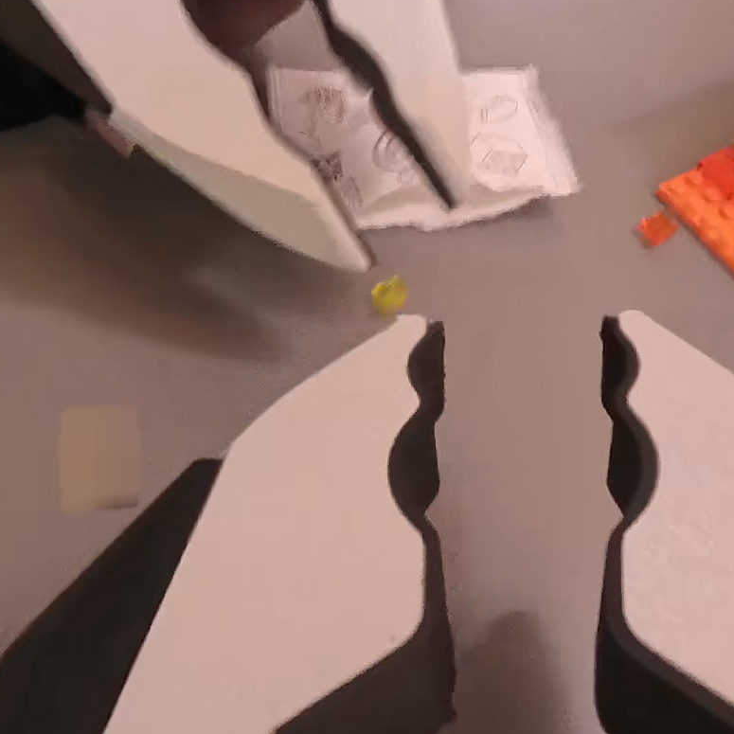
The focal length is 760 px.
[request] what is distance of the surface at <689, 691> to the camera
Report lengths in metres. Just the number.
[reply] 0.062
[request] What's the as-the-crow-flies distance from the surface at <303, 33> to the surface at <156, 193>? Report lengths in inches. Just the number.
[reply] 3.3
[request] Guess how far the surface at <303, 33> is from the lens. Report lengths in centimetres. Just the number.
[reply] 27.2
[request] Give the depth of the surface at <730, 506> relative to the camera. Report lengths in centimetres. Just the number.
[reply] 7.9
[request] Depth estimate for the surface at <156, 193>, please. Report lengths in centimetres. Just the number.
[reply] 23.5
